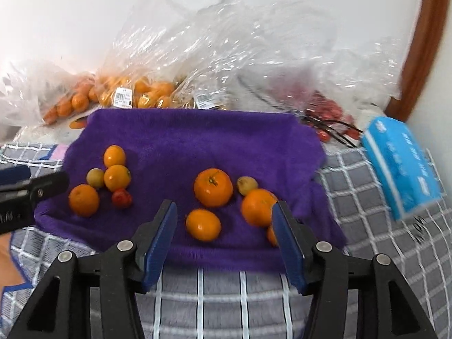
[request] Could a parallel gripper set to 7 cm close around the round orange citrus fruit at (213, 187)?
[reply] yes
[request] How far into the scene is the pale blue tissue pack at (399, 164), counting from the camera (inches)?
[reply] 8.5 in
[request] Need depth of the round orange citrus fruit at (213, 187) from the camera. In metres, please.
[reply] 0.222 m
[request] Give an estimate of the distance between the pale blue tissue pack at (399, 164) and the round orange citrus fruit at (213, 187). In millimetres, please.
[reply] 251 mm
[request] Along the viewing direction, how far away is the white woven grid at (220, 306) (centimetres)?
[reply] 16.7 cm
